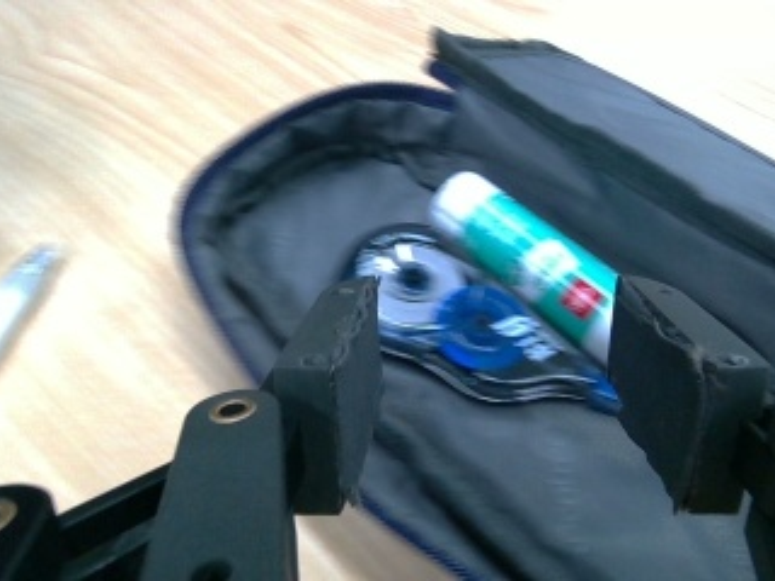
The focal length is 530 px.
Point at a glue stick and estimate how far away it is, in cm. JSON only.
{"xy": [536, 260], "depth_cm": 16.9}
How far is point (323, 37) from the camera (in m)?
0.296
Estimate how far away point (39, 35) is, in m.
0.291
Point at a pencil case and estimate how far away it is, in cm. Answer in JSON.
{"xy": [514, 487], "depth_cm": 14.2}
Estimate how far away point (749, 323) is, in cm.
16.2
